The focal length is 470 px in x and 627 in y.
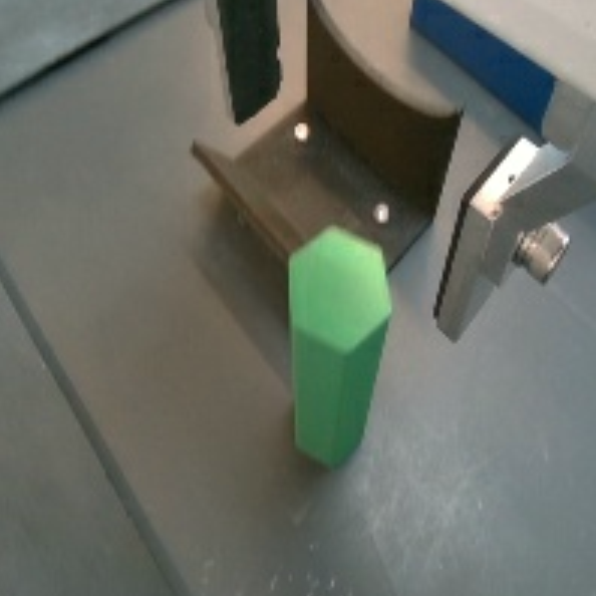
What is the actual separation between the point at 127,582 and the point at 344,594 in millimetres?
97

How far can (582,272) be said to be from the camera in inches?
11.58

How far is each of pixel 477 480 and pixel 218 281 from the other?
172 millimetres

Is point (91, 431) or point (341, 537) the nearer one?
point (341, 537)

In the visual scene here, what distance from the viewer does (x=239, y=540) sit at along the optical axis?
0.769 ft

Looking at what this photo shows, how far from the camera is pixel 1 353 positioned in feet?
0.819

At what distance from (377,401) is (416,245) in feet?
0.290

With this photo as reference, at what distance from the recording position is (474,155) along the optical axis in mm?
336

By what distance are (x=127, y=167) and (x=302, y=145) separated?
4.84 inches

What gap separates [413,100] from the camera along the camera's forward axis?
27.3 centimetres

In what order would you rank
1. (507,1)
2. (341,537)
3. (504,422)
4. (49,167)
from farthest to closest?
(49,167) > (504,422) > (341,537) > (507,1)

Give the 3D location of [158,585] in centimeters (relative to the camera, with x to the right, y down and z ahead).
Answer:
(-6.2, 9.5, 21.3)

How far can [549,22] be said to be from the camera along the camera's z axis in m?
0.065

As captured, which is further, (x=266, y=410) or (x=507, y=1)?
(x=266, y=410)

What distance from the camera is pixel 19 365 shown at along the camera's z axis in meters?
0.250

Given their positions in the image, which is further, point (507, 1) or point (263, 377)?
point (263, 377)

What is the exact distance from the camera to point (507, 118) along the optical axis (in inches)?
13.84

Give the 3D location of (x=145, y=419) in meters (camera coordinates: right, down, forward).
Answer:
(-0.082, 0.049, 0.260)

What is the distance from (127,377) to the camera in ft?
0.884

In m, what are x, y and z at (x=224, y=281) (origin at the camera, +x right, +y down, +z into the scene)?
(-0.045, -0.008, 0.295)

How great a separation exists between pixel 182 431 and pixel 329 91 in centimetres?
19.4

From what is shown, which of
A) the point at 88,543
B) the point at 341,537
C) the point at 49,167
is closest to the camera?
the point at 88,543
